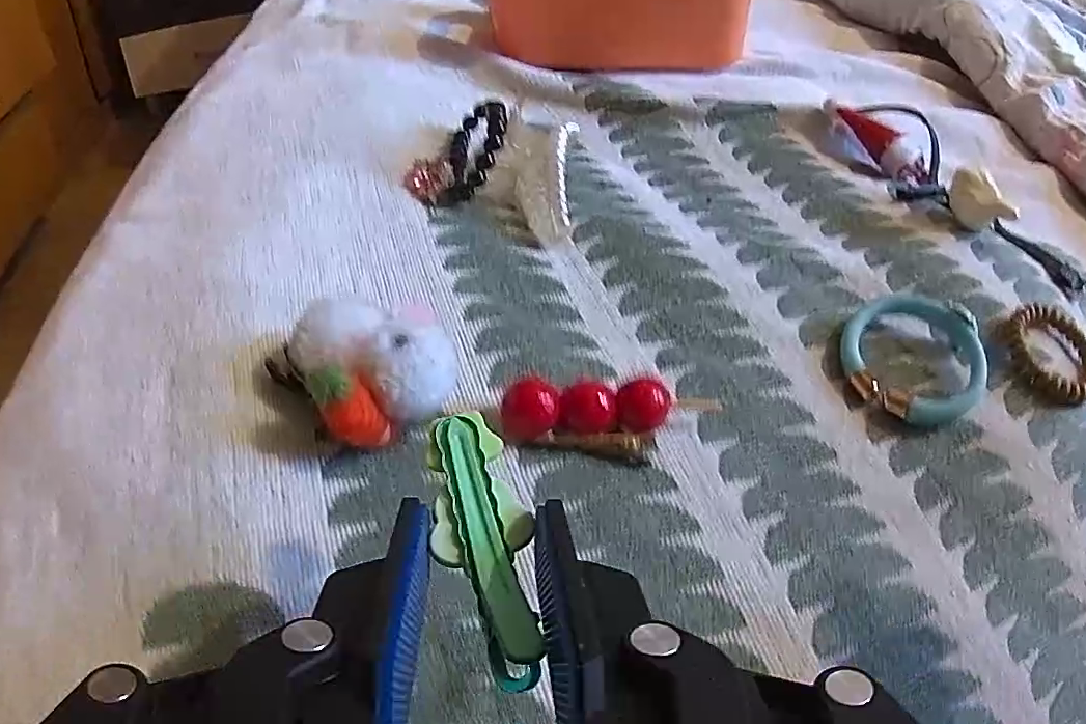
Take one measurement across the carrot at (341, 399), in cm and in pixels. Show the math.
Real span ≈ 2.8 cm
Edge pixels: (323, 369), (372, 448)
Span in pixels = sqrt((372 - 323)^2 + (448 - 369)^2) = 93 px
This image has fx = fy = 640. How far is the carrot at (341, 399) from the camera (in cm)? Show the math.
Depth = focal length * real span / span in pixels = 640 * 2.8 / 93 = 19.3 cm
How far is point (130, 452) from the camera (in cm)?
20.1
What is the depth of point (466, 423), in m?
0.136
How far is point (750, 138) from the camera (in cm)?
34.6
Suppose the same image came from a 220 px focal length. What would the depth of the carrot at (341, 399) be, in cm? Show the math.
Depth = focal length * real span / span in pixels = 220 * 2.8 / 93 = 6.6 cm
